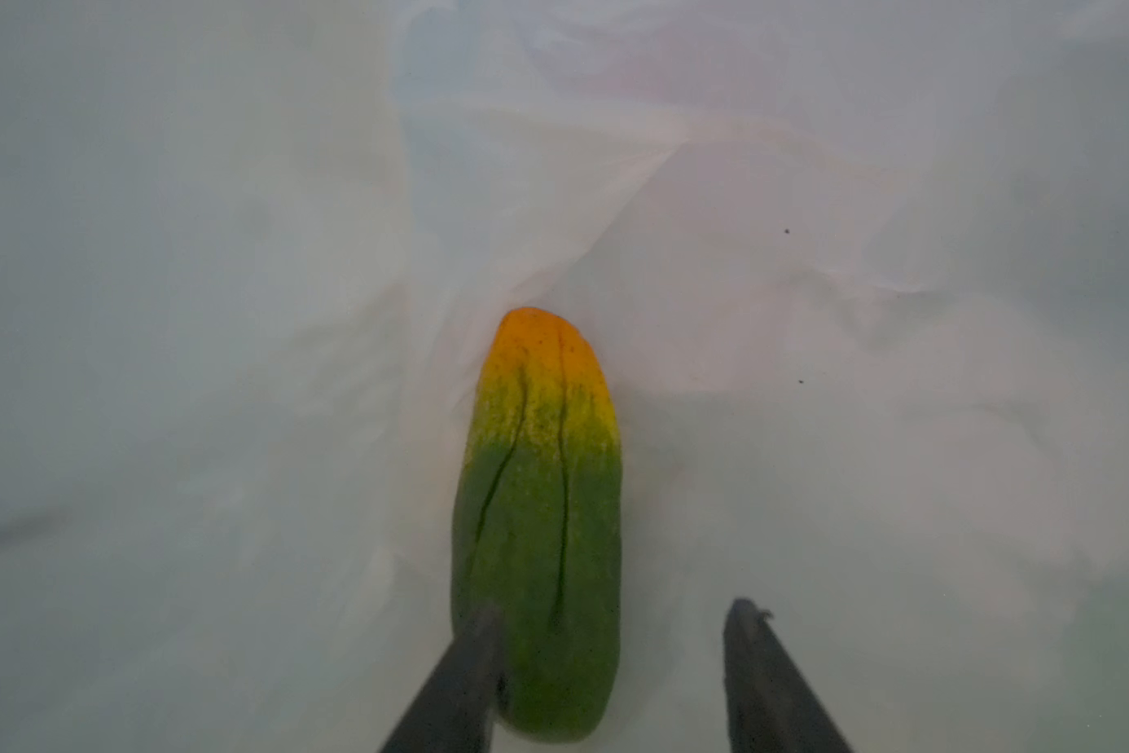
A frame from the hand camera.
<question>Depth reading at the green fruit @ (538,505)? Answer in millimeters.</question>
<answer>147 millimetres</answer>
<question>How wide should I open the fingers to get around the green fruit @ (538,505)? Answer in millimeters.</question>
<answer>46 millimetres</answer>
